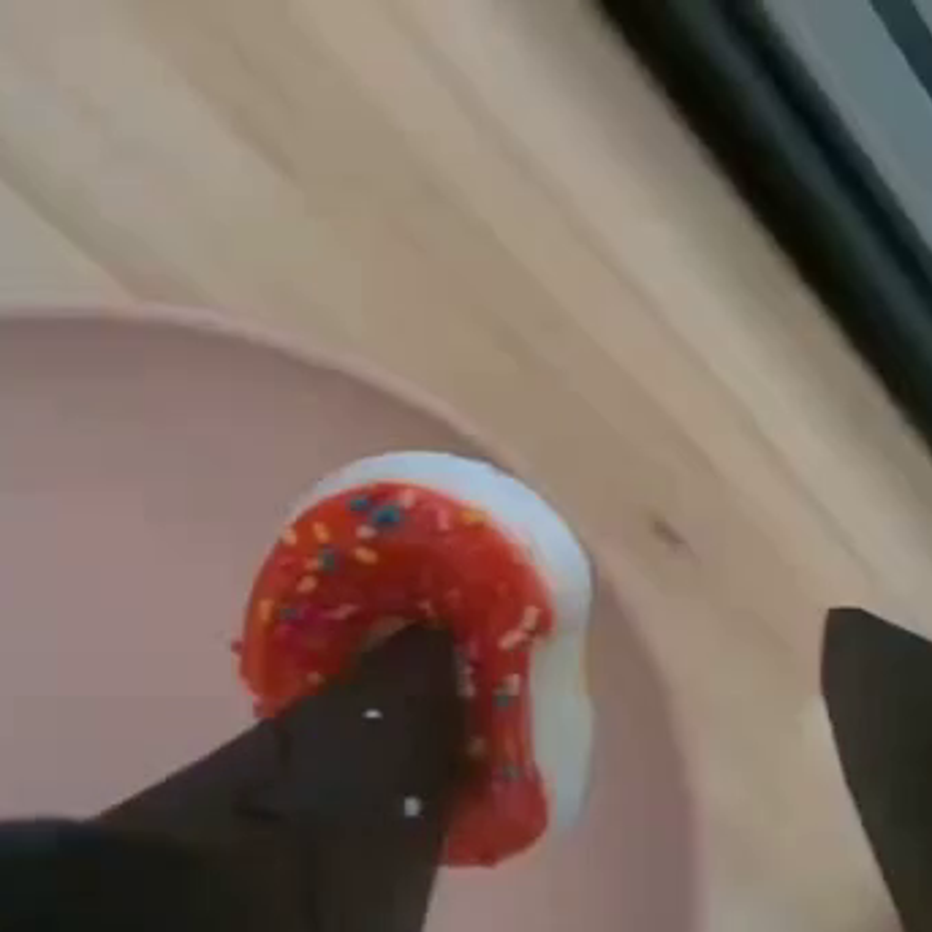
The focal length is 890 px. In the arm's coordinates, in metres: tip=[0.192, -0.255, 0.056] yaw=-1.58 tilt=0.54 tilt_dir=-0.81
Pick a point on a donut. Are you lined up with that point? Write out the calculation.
Donut: at (419, 542)
Going straight down, the gripper lands at: (494, 595)
Error right in the image ≈ -0.030 m
Error up in the image ≈ 0.013 m
Image right, in the arm's axes = (cos(yaw), sin(yaw)) = (cos(-1.58), sin(-1.58)) = (-0.009, -1.000)
Image up, in the arm's axes = (-sin(yaw), cos(yaw)) = (1.000, -0.009)
Move = error right × image right + error up × image up = -0.030 × (-0.009, -1.000) + 0.013 × (1.000, -0.009) = (0.013, 0.030) m
Target = tip + move = (0.192, -0.255) + (0.013, 0.030) = (0.205, -0.225) m
Distance to move = √(0.013² + 0.030²) = 0.033 m
Lined up (within 0.02 m)? 0.033 ≥ 0.02, so no
